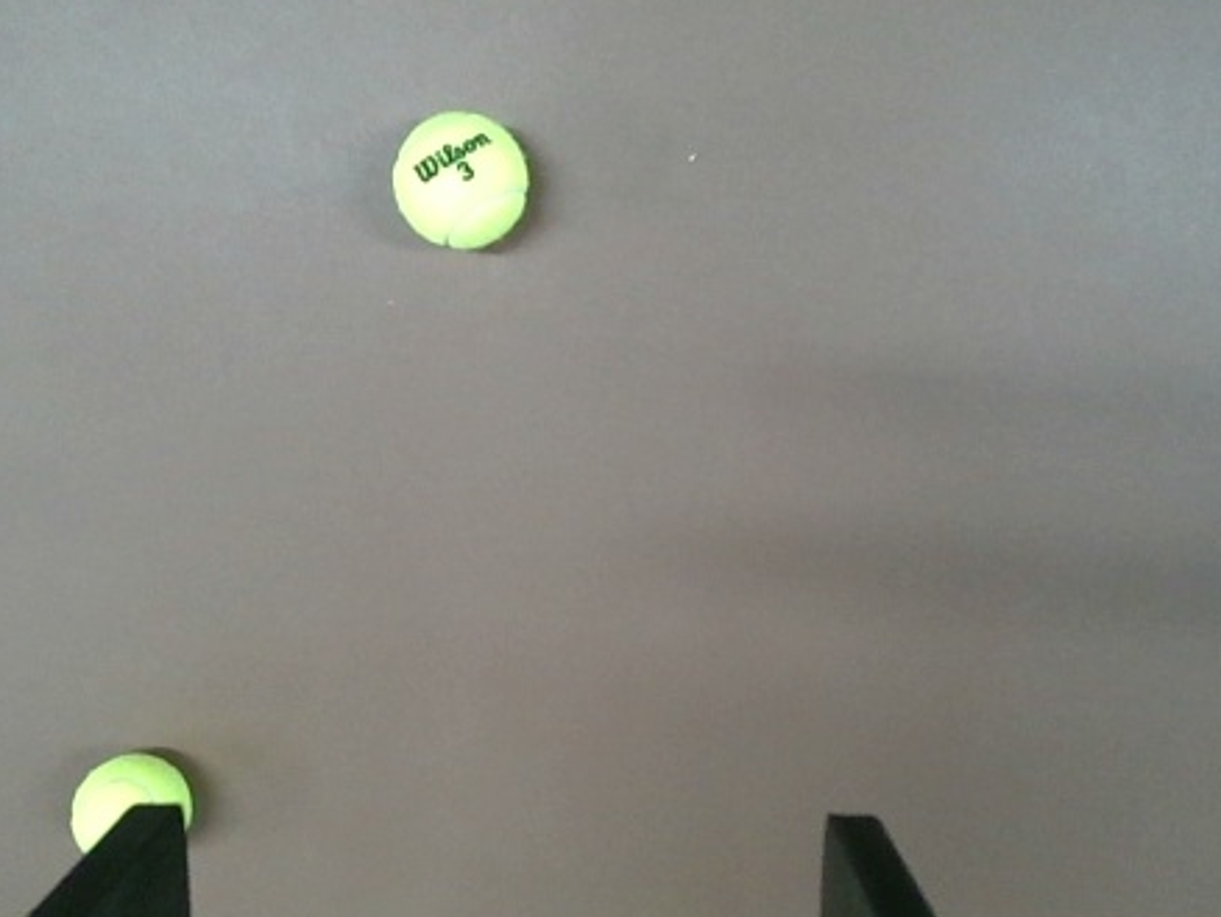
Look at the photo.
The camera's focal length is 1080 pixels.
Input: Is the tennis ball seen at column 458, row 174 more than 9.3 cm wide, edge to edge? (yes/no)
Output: No
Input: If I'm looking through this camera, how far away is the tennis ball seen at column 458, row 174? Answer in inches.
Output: 21.1 in
